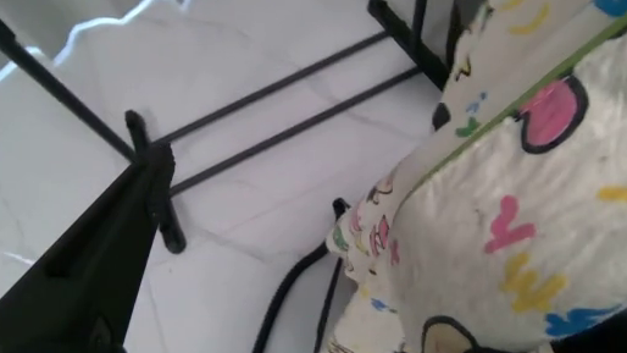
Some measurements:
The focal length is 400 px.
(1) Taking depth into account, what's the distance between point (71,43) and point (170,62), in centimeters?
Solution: 35.0 cm
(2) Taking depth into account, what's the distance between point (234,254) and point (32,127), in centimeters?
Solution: 70.5 cm
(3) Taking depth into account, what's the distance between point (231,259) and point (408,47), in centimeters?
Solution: 67.4 cm
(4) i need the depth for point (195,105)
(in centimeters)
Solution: 103.4 cm
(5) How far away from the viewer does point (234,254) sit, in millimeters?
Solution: 847 mm
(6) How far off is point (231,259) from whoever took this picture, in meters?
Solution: 0.844 m
